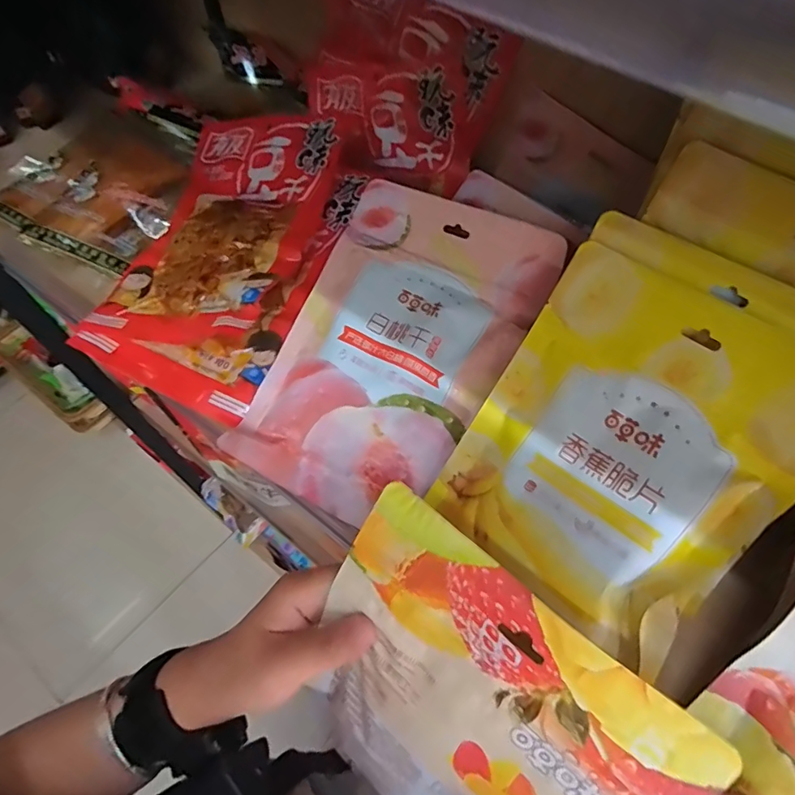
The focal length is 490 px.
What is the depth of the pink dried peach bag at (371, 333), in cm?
35.4
